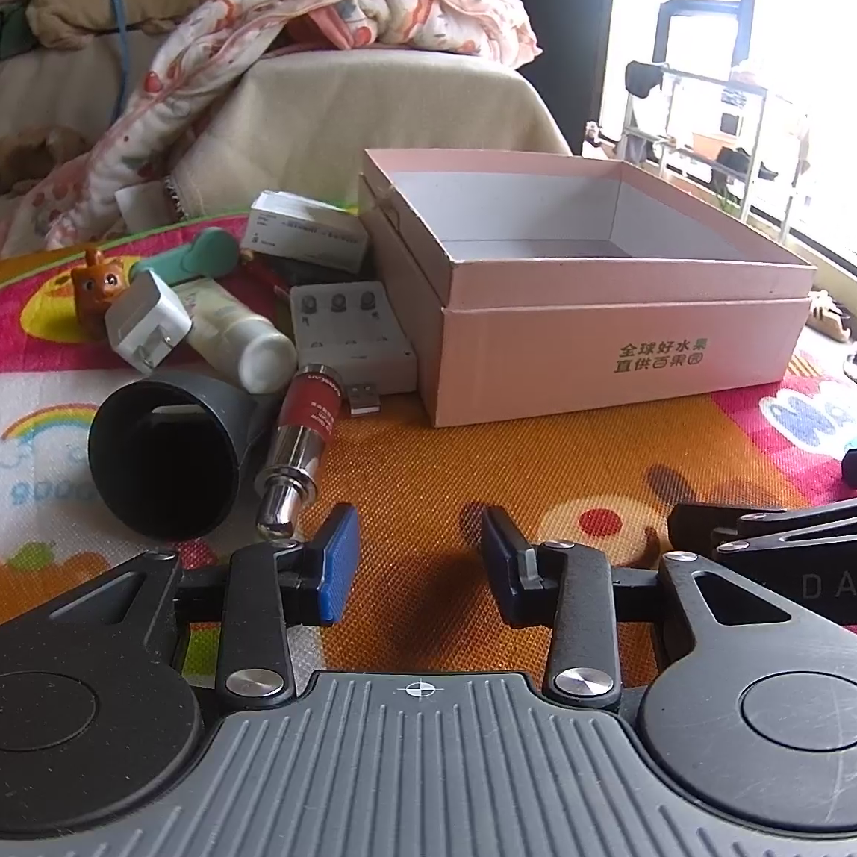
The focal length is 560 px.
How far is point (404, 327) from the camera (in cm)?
24.7
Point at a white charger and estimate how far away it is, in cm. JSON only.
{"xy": [147, 330], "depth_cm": 22.3}
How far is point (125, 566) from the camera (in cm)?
8.4
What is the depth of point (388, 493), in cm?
18.7
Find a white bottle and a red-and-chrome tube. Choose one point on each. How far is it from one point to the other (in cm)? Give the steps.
White bottle: pixel (238, 340), depth: about 21.1 cm
Red-and-chrome tube: pixel (301, 449), depth: about 17.5 cm
Gap in the image plane: about 5.1 cm
Depth gap = 21.1 - 17.5 = 3.6 cm
Distance = sqrt(gap in the image plane^2 + depth gap^2) = sqrt(5.1^2 + 3.6^2) = 6.2 cm
